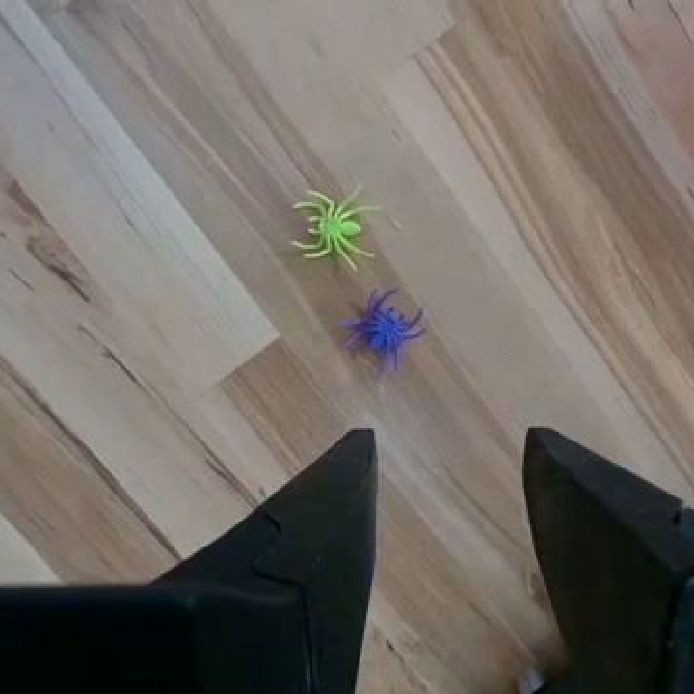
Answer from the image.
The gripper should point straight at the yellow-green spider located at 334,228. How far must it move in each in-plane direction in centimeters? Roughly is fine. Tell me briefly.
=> About 4 cm to the left and 1 cm up.
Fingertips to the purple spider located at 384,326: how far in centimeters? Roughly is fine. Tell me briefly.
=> 15 cm.
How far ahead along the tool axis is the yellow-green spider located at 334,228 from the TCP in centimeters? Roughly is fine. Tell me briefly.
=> 15 cm ahead.
